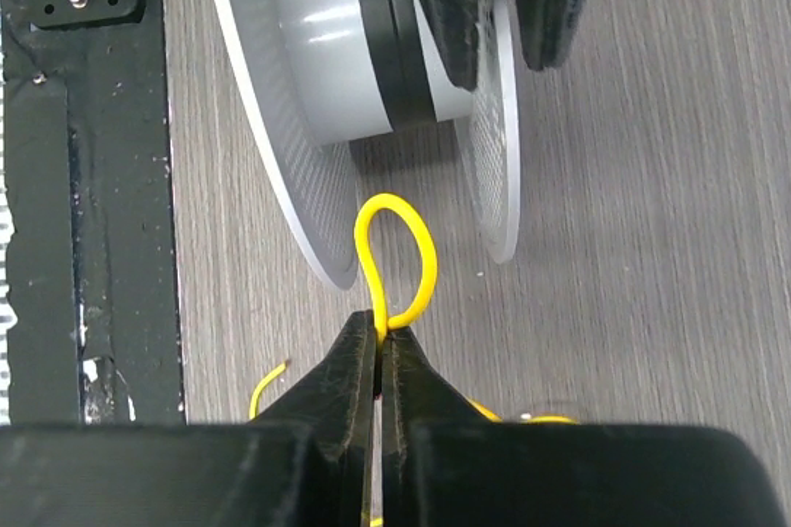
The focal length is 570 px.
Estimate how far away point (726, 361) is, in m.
0.298
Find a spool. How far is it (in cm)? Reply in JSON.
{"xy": [334, 54], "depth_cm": 19.4}
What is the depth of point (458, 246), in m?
0.315
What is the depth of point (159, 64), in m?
0.337
